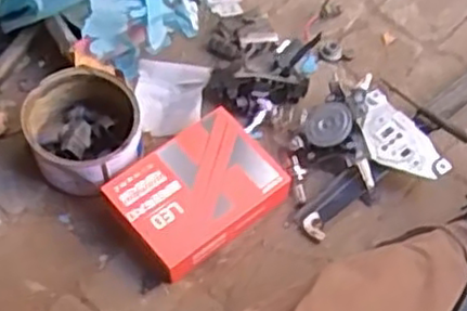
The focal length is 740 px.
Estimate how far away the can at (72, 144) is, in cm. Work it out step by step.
Opposite edges: (80, 67), (80, 197)
Real span ≈ 17.9 cm
Span in the image = 197 - 67 = 130 px
Depth = focal length * real span / span in the image = 740 * 17.9 / 130 = 101.9 cm
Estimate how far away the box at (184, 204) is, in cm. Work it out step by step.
Opposite edges: (138, 238), (262, 146)
Real span ≈ 21.0 cm
Span in the image = sqrt((262 - 138)^2 + (238 - 146)^2) = 154 px
Depth = focal length * real span / span in the image = 740 * 21.0 / 154 = 100.9 cm
